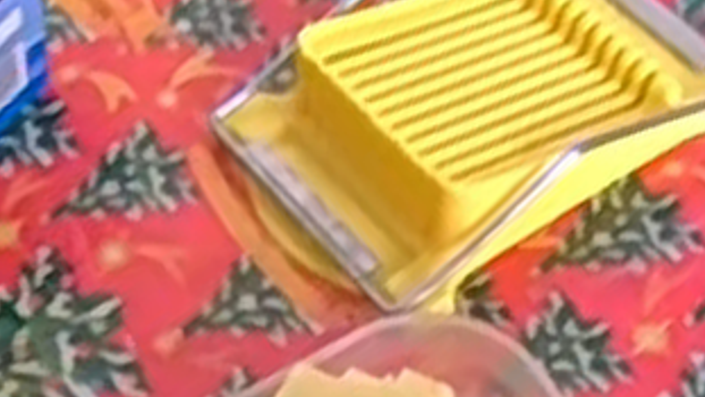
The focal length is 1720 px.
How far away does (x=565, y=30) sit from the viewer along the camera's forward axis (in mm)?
677

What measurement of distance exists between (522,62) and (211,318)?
0.519 feet

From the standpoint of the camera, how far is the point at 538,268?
0.627 m

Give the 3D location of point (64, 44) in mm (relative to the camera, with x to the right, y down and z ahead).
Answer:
(-114, -61, 702)

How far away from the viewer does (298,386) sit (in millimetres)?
538

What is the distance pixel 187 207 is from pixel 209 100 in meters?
0.053

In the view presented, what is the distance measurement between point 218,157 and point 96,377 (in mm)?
105

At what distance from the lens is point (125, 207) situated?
2.133 feet

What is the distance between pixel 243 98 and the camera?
675 millimetres

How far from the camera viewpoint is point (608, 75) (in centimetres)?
66.2

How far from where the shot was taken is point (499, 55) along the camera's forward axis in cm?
66.5

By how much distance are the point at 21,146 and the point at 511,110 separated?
0.189 metres

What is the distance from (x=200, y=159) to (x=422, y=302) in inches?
4.32

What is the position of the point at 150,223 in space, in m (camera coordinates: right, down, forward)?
(-0.075, 0.009, 0.646)

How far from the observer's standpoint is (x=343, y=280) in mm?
618

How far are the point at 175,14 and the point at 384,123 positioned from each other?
13.1 centimetres

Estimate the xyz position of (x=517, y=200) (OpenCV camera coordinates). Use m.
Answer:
(0.059, 0.001, 0.608)

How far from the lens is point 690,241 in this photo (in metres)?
0.630
